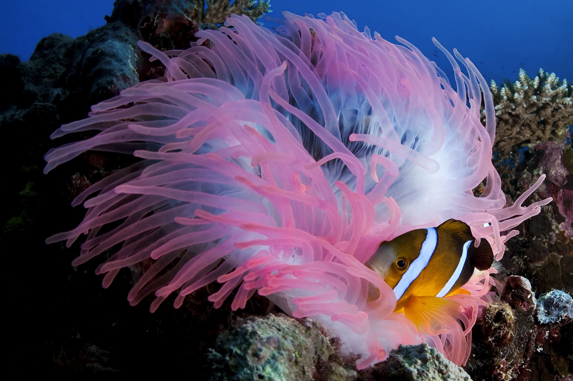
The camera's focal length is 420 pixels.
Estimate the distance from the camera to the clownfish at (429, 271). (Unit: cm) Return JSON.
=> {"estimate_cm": 30.5}
